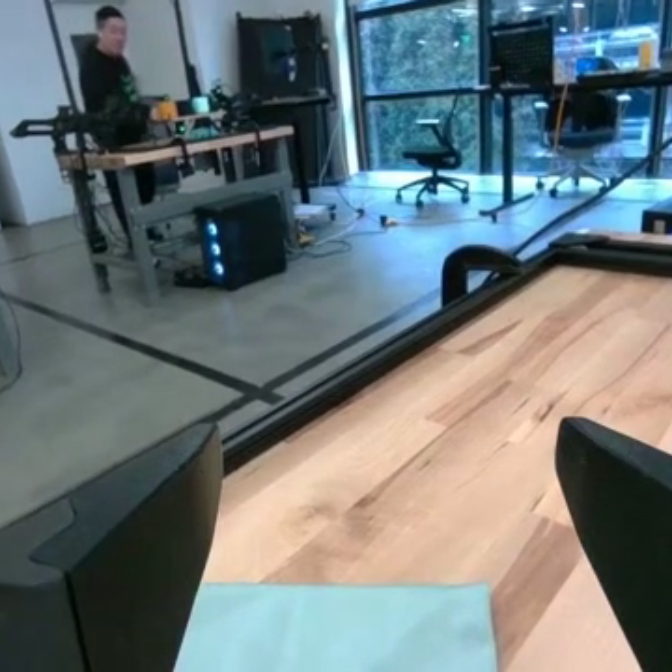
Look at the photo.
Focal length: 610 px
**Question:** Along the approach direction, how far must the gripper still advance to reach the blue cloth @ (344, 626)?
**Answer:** 5.2in

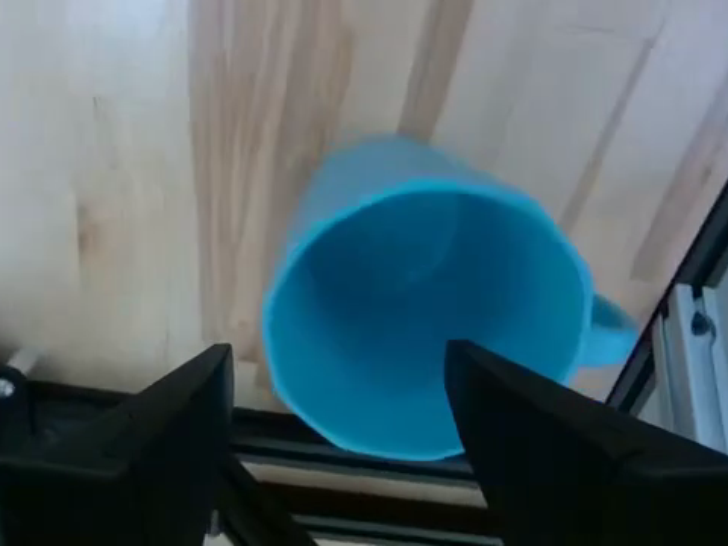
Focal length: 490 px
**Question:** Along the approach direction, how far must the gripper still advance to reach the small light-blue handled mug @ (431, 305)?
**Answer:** 3.7in

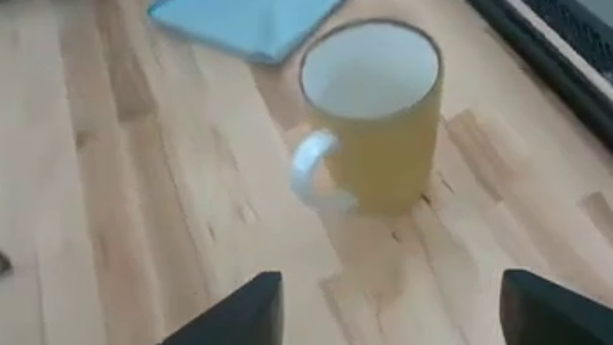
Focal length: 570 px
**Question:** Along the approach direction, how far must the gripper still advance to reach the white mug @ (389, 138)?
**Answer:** 9.5in

